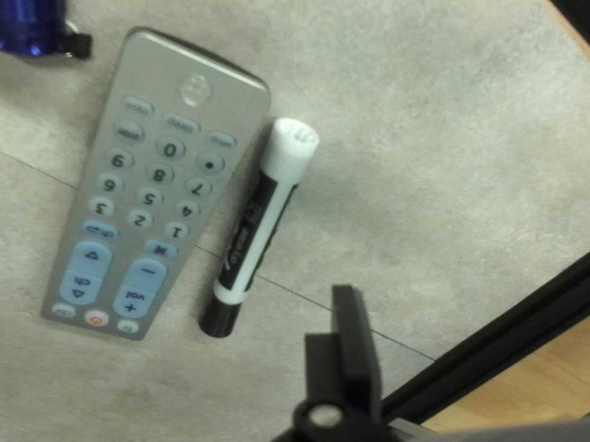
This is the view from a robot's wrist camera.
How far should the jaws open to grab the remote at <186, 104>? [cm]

4.7 centimeters

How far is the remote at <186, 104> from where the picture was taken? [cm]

18.9 centimeters

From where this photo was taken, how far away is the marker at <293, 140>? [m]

0.216 meters

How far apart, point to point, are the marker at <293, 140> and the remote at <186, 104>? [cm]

4.4 centimeters

